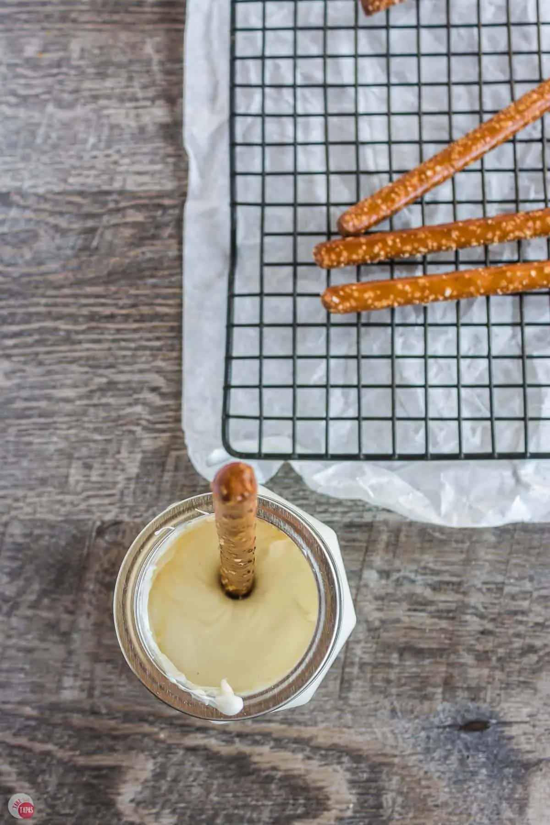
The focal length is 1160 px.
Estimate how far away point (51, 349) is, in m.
0.485
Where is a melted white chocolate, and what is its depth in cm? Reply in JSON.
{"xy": [226, 620], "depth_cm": 41.2}
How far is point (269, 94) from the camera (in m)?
0.478
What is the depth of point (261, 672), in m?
0.407
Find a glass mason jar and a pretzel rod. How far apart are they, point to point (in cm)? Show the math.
Glass mason jar: at (321, 638), depth ≈ 39.1 cm
Pretzel rod: at (237, 525), depth ≈ 31.8 cm
Offset across the image ≈ 5.2 cm
Depth offset = 39.1 - 31.8 = 7.3 cm
Distance = sqrt(offset across the image^2 + depth offset^2) = sqrt(5.2^2 + 7.3^2) = 9.0 cm
